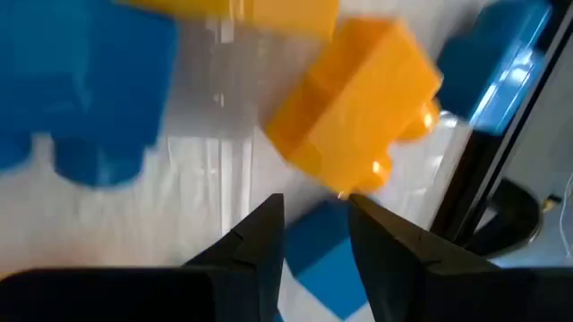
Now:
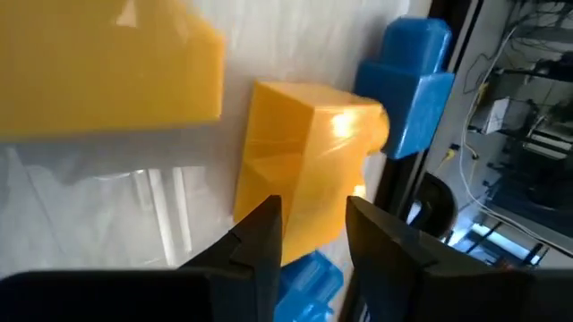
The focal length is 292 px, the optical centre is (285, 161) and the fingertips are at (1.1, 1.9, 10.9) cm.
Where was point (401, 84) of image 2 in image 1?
[486, 52]
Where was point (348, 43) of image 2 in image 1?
[438, 23]
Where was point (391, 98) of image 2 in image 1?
[471, 70]
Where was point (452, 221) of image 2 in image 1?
[534, 230]
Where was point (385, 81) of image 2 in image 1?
[469, 53]
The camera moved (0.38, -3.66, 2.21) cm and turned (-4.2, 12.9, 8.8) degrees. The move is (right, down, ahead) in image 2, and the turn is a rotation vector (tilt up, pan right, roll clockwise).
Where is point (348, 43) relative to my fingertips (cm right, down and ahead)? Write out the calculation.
Match in image 1: (438, 23)
Lens distortion: small
With the camera's turn undone = (438, 23) rotated by (4.2, -12.9, -8.8) degrees = (344, -8)
Parallax in y = -8 − 43 = -51 px
Pixels from centre = -8 − 161 = -169 px
Depth = (focal length × move down − pixels from centre × move ahead) / parallax = (292 × (-3.66) − (-169) × 2.21) / (-51) = (-1068.72 − (-373.49)) / (-51) = -695.23 / (-51) = 13.6 cm
Right of the camera = (x − centre x) × depth / focal length = (348 − 285) × 13.6 / 292 = 2.9 cm
Down from the camera = (y − centre y) × depth / focal length = (43 − 161) × 13.6 / 292 = -5.5 cm
From the fingertips = (right, down, depth) − fingertips = (2.9, -5.5, 13.6) − (1.1, 1.9, 10.9) = (1.8, -7.4, 2.7) cm
Between the fingers? no
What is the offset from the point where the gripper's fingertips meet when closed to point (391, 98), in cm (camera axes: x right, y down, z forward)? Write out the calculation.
Match in image 1: (471, 70)
Lens distortion: small
With the camera's turn undone = (471, 70) rotated by (4.2, -12.9, -8.8) degrees = (377, 36)
Parallax in y = 36 − 98 = -62 px
Pixels from centre = 36 − 161 = -125 px
Depth = (focal length × move down − pixels from centre × move ahead) / parallax = (292 × (-3.66) − (-125) × 2.21) / (-62) = (-1068.72 − (-276.25)) / (-62) = -792.47 / (-62) = 12.8 cm
Right of the camera = (x − centre x) × depth / focal length = (391 − 285) × 12.8 / 292 = 4.6 cm
Down from the camera = (y − centre y) × depth / focal length = (98 − 161) × 12.8 / 292 = -2.8 cm
From the fingertips = (right, down, depth) − fingertips = (4.6, -2.8, 12.8) − (1.1, 1.9, 10.9) = (3.5, -4.7, 1.9) cm
Between the fingers? no
